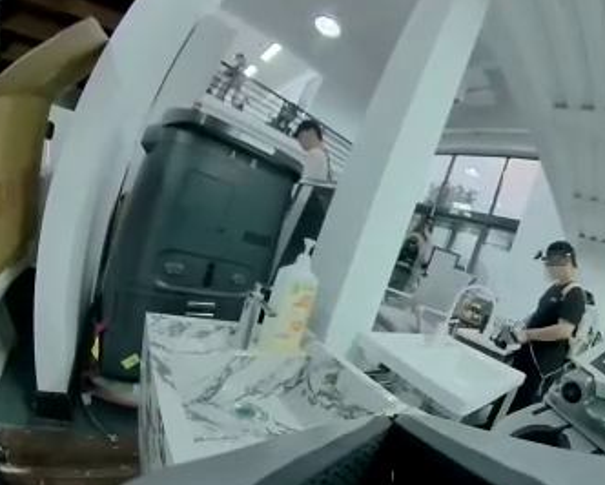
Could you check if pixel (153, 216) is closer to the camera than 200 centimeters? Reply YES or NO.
YES

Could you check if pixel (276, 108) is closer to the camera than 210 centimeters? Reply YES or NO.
NO

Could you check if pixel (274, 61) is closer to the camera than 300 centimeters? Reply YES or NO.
NO

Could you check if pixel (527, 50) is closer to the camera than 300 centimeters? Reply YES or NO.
YES

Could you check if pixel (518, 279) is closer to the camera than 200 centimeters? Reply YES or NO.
NO

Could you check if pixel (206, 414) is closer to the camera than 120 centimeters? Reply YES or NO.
YES

